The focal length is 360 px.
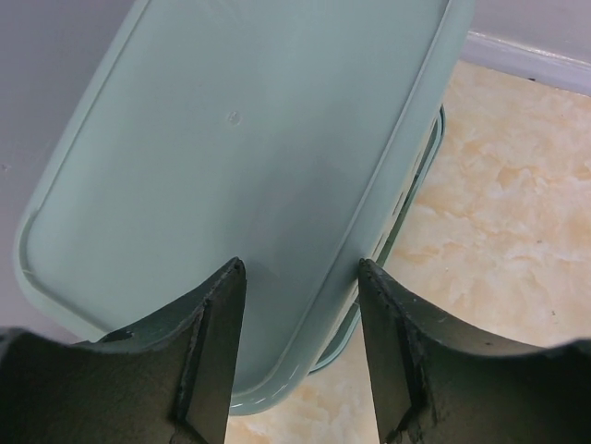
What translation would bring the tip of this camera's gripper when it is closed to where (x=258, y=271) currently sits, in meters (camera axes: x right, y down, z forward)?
(-0.018, 0.001, 0.001)

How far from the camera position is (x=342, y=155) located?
149mm

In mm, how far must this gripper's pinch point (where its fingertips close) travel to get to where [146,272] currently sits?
71

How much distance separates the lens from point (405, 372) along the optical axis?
0.079 metres

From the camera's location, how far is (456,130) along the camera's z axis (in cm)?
31.6

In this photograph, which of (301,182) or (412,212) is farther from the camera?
(412,212)

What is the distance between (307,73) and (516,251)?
24.1 cm

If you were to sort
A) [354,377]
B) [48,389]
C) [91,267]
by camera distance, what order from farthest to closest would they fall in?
[354,377], [91,267], [48,389]

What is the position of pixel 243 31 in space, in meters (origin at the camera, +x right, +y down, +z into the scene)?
(-0.027, -0.091, 0.171)

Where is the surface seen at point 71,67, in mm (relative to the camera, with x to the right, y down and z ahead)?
(-239, -162, 372)

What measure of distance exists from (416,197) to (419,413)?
0.850 feet

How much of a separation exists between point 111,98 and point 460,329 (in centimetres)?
18.3

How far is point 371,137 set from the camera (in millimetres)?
148

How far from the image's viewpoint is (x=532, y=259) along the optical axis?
0.295m

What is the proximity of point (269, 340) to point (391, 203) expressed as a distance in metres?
0.073

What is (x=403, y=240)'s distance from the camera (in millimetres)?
310

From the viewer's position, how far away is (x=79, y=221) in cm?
17.0

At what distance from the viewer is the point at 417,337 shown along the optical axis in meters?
0.073

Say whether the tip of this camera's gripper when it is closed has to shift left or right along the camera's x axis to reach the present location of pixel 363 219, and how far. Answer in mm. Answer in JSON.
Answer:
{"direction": "right", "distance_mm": 24}

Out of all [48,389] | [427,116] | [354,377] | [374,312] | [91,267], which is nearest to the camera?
[48,389]

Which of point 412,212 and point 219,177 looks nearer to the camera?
point 219,177

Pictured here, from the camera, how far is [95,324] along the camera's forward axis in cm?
15.8

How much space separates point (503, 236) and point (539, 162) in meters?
0.071

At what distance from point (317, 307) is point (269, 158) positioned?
66 mm

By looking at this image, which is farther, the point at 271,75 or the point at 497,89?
the point at 497,89

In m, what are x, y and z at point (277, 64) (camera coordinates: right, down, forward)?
(-0.010, -0.072, 0.164)

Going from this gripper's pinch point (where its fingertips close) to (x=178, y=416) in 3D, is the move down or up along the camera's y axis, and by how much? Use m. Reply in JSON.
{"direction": "down", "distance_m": 0.021}
